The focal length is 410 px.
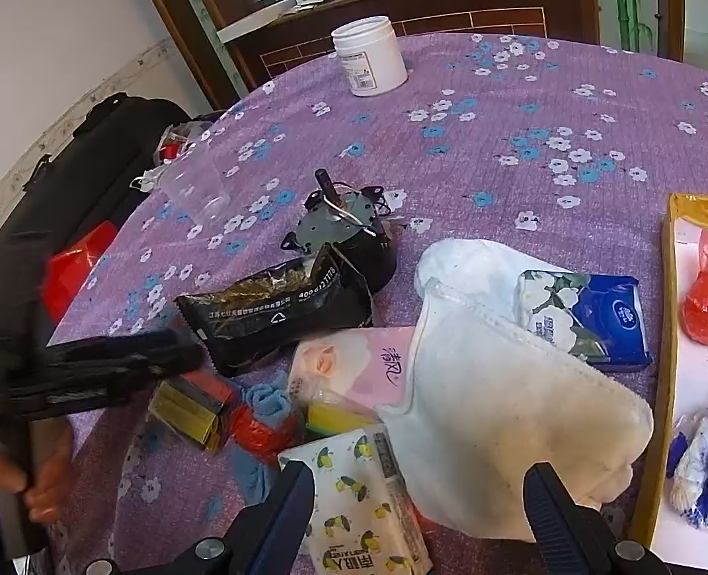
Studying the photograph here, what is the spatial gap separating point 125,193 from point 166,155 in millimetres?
188

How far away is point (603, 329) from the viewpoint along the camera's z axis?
0.593 ft

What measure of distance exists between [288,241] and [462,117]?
0.27 m

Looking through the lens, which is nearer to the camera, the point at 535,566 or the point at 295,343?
the point at 535,566

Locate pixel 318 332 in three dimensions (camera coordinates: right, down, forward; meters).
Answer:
(-0.022, 0.027, 0.251)

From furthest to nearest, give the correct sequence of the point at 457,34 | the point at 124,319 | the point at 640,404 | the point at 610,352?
1. the point at 457,34
2. the point at 124,319
3. the point at 610,352
4. the point at 640,404

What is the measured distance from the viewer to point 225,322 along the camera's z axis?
25.2 cm

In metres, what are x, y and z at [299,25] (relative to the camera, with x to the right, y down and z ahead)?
(-0.217, -0.895, 1.164)

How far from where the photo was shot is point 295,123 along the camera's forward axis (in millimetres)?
564

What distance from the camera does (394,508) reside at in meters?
0.15

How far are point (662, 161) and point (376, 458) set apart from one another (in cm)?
36.1

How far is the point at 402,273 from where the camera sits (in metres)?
0.29

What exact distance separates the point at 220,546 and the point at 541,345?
5.04 inches

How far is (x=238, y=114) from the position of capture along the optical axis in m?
0.66

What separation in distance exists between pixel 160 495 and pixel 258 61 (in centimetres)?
153.9

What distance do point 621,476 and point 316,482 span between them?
12.9 cm

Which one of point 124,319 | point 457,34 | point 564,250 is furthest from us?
point 457,34

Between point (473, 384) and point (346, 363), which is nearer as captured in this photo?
point (473, 384)

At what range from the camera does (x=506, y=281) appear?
0.747 ft

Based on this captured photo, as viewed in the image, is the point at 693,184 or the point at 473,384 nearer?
the point at 473,384

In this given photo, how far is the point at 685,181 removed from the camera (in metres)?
0.26

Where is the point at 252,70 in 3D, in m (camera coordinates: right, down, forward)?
(-0.426, -0.872, 1.420)

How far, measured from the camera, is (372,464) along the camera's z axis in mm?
155
